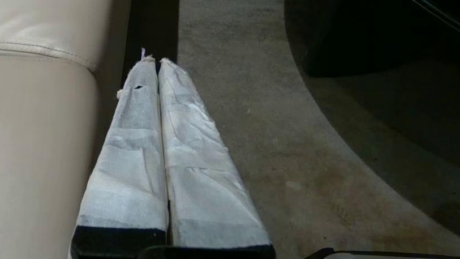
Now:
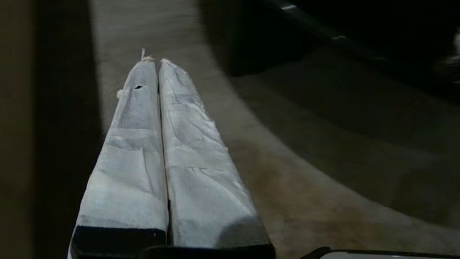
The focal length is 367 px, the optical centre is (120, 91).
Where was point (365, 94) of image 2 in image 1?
[452, 120]
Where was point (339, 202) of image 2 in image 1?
[403, 218]
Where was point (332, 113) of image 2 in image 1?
[411, 131]
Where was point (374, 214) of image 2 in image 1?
[440, 239]
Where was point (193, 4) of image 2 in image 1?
[280, 1]
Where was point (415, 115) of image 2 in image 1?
out of view
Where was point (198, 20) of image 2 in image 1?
[283, 16]
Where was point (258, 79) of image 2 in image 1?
[336, 84]
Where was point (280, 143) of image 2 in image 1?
[349, 148]
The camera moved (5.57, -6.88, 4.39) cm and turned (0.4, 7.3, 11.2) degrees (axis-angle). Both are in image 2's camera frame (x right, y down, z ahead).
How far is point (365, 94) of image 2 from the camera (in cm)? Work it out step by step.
Match in image 1: (452, 120)
Lens distortion: small
Without the rotation = (452, 120) rotated by (-0.4, -7.3, -11.2) degrees = (375, 65)
Disparity in y = 65 − 94 = -29 px
Pixels from centre = 65 − 91 = -26 px
Depth = (focal length × move down − pixels from centre × move ahead) / disparity = (367 × (-6.88) − (-26) × 4.39) / (-29) = (-2524.96 − (-114.14)) / (-29) = -2410.82 / (-29) = 83.1 cm
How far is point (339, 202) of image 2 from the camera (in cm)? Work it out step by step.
Match in image 1: (403, 218)
Lens distortion: small
Without the rotation = (403, 218) rotated by (-0.4, -7.3, -11.2) degrees = (353, 162)
Disparity in y = 162 − 202 = -40 px
Pixels from centre = 162 − 91 = 71 px
Depth = (focal length × move down − pixels from centre × move ahead) / disparity = (367 × (-6.88) − 71 × 4.39) / (-40) = (-2524.96 − 311.69) / (-40) = -2836.65 / (-40) = 70.9 cm
